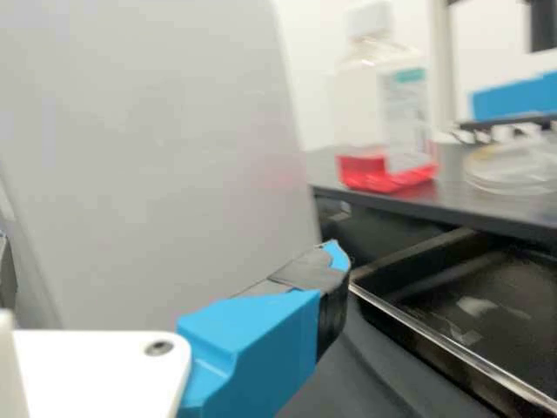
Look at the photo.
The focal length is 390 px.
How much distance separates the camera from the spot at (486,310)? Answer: About 396 millimetres.
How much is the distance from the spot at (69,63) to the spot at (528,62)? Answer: It comes to 709 millimetres.
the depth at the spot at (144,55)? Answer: It's roughly 273 millimetres from the lens.
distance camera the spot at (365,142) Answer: Around 343 millimetres.
